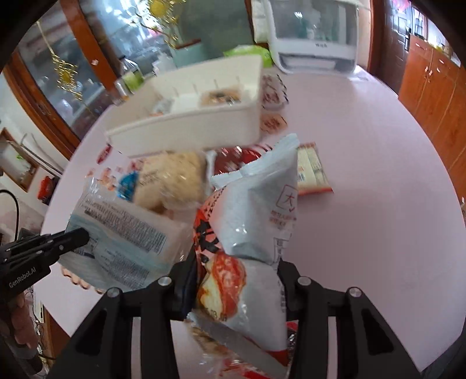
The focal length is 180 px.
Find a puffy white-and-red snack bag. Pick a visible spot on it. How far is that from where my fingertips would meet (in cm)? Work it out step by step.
Where the fingertips would meet: at (235, 249), depth ~ 12.9 cm
Puffy white-and-red snack bag: at (245, 224), depth ~ 7.8 cm
Ahead = object depth - fingertip depth = 7.8 - 12.9 = -5.1 cm
Right of the fingertips ~ 0.4 cm
Down from the fingertips ~ -2.6 cm
Distance = sqrt(ahead**2 + right**2 + down**2) = sqrt((-5.1)**2 + 0.4**2 + (-2.6)**2) = 5.7 cm
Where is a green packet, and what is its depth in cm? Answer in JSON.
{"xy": [241, 49], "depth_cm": 40.7}
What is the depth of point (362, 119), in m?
0.267
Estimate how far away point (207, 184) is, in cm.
24.3
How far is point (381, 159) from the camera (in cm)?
21.8
